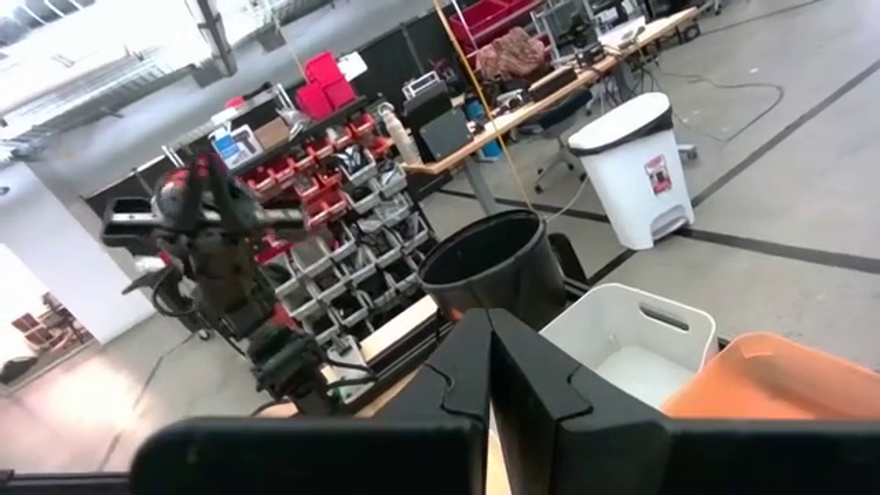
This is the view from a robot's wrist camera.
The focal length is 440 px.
Prompt: What's the remaining forward stroke to the orange bin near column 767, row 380? No need to be exact.
Response: Roughly 19 cm ahead of the tips.

Prompt: Left/right offset of the orange bin with respect to the end effector? No need to be exact.
Response: About 25 cm to the right, I think.

